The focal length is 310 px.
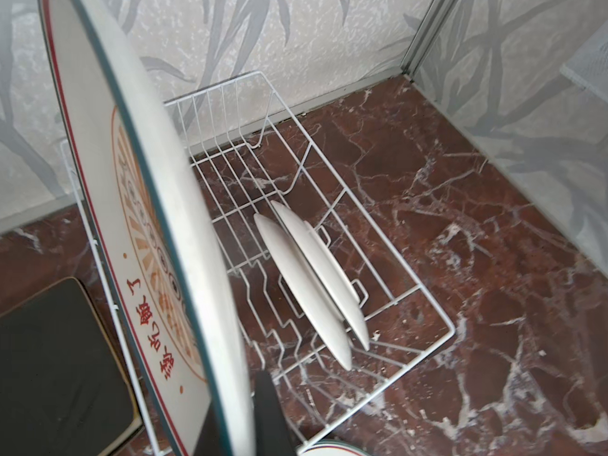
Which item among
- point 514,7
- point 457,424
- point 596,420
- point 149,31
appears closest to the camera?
point 149,31

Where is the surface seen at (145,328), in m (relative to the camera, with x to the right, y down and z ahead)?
(-0.081, 0.048, 0.149)

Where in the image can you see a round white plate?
(141, 222)

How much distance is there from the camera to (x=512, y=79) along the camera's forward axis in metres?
0.675

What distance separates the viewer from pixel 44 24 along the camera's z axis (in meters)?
0.101

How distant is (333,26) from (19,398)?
70.8cm

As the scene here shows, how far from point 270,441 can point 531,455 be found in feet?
1.790

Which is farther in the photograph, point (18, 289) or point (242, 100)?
point (242, 100)

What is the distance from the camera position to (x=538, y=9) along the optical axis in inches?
23.55

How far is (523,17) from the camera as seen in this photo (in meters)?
0.617

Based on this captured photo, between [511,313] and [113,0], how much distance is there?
2.273 ft

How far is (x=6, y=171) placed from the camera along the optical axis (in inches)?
15.33

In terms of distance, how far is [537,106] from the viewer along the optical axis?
2.172 ft

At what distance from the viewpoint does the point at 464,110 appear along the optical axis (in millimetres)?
772

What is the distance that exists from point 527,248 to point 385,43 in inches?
18.40

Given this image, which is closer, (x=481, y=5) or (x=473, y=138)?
(x=481, y=5)

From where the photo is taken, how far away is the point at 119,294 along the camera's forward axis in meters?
0.163

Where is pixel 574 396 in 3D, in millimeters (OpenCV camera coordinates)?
(364, 215, 519)
